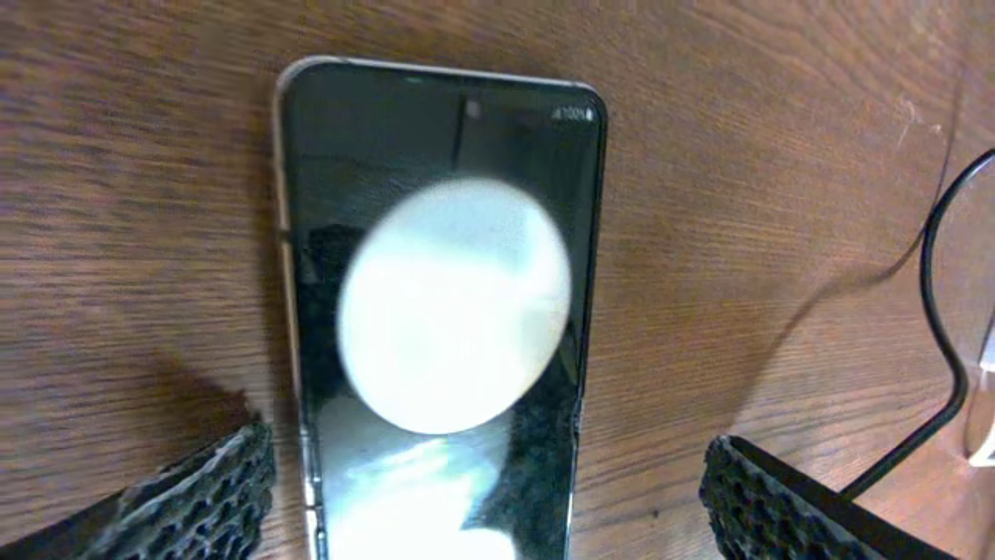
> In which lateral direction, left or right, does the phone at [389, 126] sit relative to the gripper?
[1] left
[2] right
1
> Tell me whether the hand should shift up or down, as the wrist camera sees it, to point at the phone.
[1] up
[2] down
1
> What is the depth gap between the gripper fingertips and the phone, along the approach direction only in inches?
0.9 inches
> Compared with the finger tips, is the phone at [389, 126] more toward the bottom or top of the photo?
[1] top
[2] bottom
1
